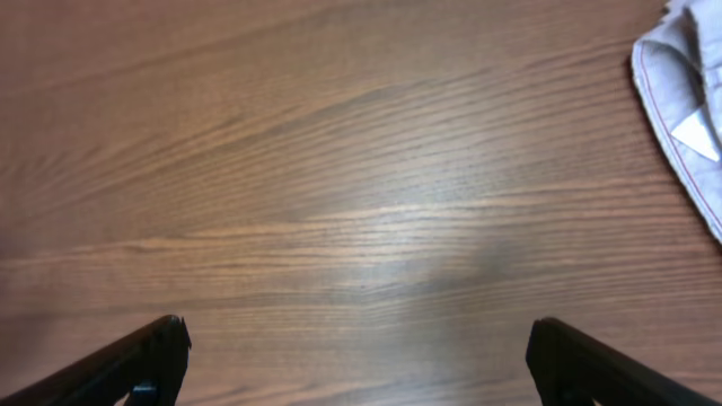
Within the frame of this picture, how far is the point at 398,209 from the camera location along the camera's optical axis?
35.3 centimetres

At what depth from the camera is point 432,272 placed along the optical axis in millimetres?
341

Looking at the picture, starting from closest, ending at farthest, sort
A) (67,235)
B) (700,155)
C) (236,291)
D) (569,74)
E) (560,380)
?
(560,380) < (700,155) < (569,74) < (236,291) < (67,235)

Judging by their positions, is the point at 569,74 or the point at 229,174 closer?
the point at 569,74

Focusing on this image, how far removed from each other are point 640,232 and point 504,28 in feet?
0.72

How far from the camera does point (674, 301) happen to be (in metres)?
0.30

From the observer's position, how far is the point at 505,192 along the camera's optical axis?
333 mm

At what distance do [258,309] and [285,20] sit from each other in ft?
1.02

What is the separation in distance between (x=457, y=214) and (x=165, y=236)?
316 mm

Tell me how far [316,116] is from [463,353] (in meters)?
0.27

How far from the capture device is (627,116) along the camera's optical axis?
1.039 ft

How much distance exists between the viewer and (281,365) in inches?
14.38

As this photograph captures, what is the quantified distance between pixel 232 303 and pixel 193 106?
0.736 feet

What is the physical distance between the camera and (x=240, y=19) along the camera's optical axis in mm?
409

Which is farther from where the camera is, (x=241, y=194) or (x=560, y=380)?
(x=241, y=194)

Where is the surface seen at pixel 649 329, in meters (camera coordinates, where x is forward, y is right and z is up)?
(0.299, 0.241, -0.106)

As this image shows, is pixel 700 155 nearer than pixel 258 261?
Yes

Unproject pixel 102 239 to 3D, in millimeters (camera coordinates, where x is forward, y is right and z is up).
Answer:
(425, -299, -45)

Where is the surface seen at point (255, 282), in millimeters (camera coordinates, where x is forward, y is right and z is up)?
(379, -106, -84)

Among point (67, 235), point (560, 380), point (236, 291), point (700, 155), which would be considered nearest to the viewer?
point (560, 380)

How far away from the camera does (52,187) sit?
0.45m

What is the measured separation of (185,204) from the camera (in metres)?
0.40

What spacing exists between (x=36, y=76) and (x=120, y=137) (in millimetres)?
162
